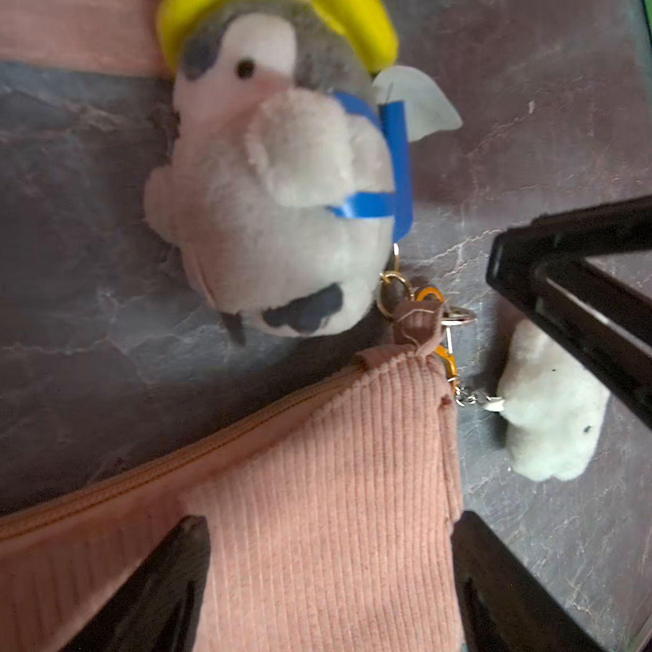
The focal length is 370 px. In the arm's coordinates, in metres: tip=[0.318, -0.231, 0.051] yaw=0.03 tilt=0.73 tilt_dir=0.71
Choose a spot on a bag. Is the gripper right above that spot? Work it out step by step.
Bag: pixel (292, 440)
Spot straight below the gripper: (279, 487)
Gap right in the image ≈ 0.003 m
Gap up in the image ≈ 0.014 m
Image right, in the arm's axes = (cos(yaw), sin(yaw)) = (cos(0.03), sin(0.03)) = (1.000, 0.030)
Image up, in the arm's axes = (-sin(yaw), cos(yaw)) = (-0.030, 1.000)
Move = gap right × image right + gap up × image up = 0.003 × (1.000, 0.030) + 0.014 × (-0.030, 1.000) = (0.003, 0.014) m
Goal = tip + move = (0.318, -0.231) + (0.003, 0.014) = (0.321, -0.217) m
Length of the move = √(0.003² + 0.014²) = 0.014 m
Lined up (within 0.02 m)? 0.014 < 0.02, so yes
